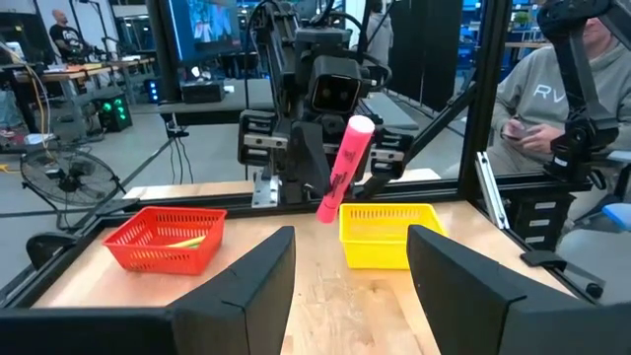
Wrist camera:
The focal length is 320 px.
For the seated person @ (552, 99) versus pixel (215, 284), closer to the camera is pixel (215, 284).
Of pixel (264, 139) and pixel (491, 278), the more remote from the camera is pixel (264, 139).
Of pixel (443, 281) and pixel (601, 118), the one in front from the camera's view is pixel (443, 281).
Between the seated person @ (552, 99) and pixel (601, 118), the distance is 76.5 centimeters.
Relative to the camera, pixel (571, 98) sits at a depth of 62.9 centimeters.
